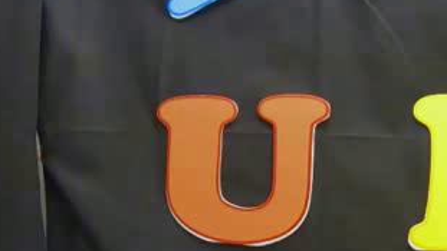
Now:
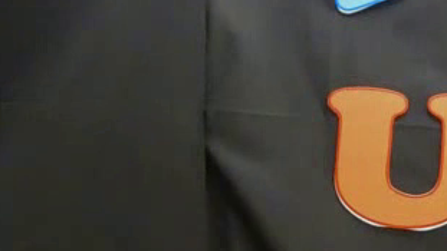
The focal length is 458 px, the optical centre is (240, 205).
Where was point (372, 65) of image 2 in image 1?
[205, 70]
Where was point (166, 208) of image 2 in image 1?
[5, 228]
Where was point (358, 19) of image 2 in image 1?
[190, 23]
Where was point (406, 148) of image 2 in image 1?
[237, 157]
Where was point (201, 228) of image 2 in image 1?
[48, 246]
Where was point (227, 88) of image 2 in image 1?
[65, 106]
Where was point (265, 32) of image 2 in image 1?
[99, 46]
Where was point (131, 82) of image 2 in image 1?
out of view
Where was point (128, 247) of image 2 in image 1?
out of view
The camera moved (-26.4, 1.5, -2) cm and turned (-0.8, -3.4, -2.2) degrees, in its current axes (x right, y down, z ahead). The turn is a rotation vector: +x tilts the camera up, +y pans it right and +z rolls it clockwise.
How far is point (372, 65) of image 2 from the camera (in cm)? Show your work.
Match in image 1: (205, 70)
Lens distortion: too large to triangulate
Depth by eye ≈ 81.1 cm
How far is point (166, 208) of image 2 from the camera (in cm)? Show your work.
Match in image 1: (5, 228)
Lens distortion: too large to triangulate
Depth by eye ≈ 83.5 cm
